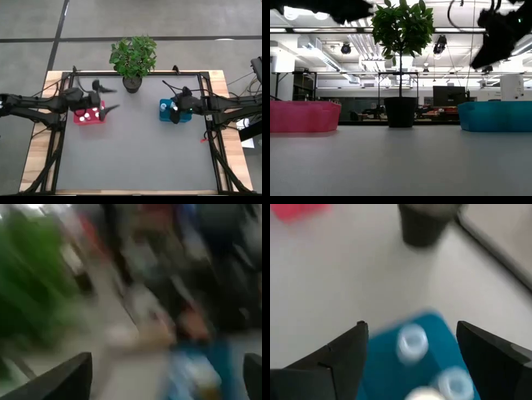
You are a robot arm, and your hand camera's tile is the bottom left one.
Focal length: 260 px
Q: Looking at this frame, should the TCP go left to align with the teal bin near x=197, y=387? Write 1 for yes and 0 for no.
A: 0
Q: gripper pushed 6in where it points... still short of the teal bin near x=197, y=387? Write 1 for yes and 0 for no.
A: 1
